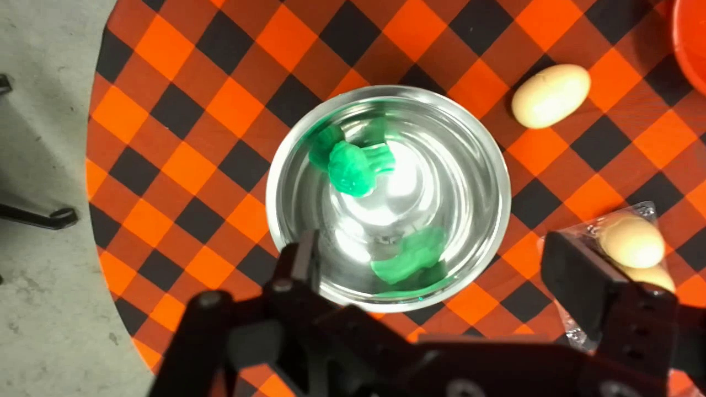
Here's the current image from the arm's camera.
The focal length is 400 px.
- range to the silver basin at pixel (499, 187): 32 centimeters
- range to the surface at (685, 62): 29 centimeters
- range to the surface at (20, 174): 126 centimeters
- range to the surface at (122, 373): 154 centimeters
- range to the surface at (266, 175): 41 centimeters
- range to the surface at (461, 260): 36 centimeters
